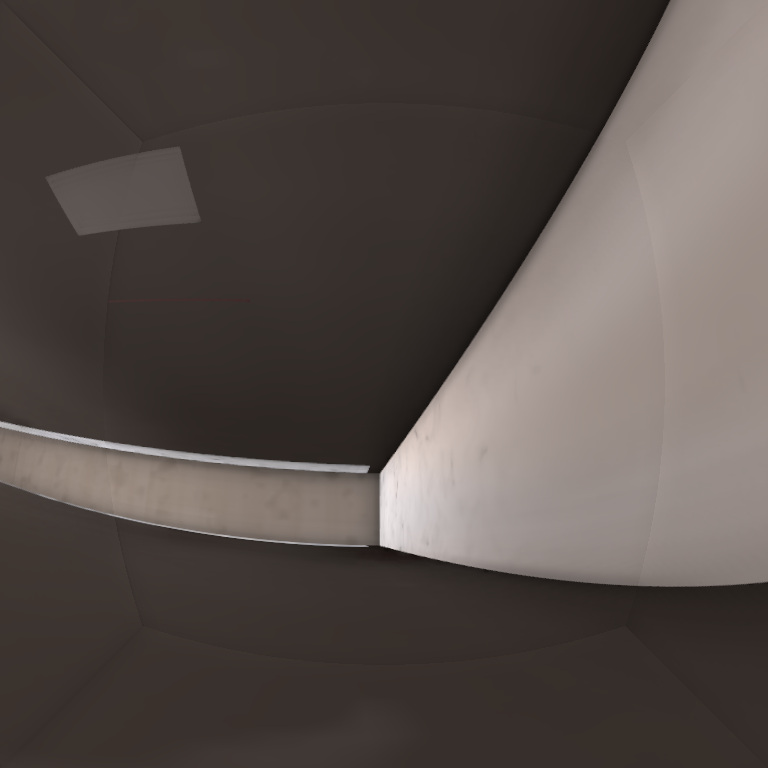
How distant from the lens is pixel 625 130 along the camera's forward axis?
65 mm

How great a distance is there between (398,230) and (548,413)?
84 mm

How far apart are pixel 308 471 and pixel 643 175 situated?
57.5 centimetres

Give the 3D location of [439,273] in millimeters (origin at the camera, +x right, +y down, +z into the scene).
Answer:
(23, -46, 144)

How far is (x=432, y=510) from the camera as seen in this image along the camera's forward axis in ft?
0.823

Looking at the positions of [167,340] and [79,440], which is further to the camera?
[79,440]

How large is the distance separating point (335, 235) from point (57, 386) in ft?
1.132

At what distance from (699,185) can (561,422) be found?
8.1cm

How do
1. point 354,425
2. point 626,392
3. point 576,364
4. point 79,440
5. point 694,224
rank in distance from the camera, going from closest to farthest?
point 694,224 < point 626,392 < point 576,364 < point 354,425 < point 79,440

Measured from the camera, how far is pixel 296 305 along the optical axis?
0.164 meters

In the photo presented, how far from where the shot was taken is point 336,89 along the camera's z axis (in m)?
0.072

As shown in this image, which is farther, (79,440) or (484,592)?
(79,440)

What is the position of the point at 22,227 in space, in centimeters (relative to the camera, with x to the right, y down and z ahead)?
(-16.3, -7.1, 9.0)

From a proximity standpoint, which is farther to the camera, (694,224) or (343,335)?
(343,335)

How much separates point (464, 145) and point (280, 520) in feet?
1.841

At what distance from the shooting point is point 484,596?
84mm

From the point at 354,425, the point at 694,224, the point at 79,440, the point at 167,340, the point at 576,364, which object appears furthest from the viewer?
the point at 79,440

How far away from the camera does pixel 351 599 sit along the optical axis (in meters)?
0.086

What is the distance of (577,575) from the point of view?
85 mm

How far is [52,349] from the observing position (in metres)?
0.190

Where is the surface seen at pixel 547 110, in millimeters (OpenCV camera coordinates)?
(46, -78, 73)

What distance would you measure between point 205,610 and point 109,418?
0.415 metres

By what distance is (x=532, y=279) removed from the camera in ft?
0.417
